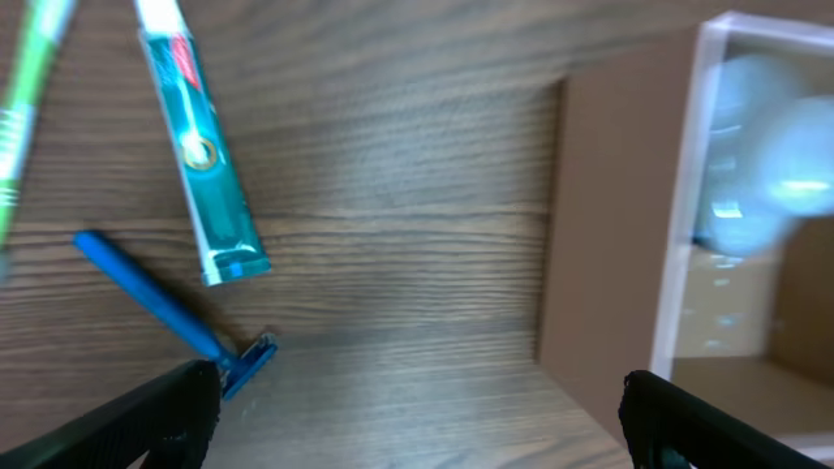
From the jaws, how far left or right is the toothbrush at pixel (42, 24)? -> left: 6.9 inches
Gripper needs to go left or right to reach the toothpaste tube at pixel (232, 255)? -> left
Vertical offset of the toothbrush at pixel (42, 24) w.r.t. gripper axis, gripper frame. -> up: 2.9 inches
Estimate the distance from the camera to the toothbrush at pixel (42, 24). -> ~7.7 inches
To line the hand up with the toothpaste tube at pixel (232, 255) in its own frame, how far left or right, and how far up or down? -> left: 3.8 inches, down: 1.4 inches
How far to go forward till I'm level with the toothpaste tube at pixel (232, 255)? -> ~4.9 inches
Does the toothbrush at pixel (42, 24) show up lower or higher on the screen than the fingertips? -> higher
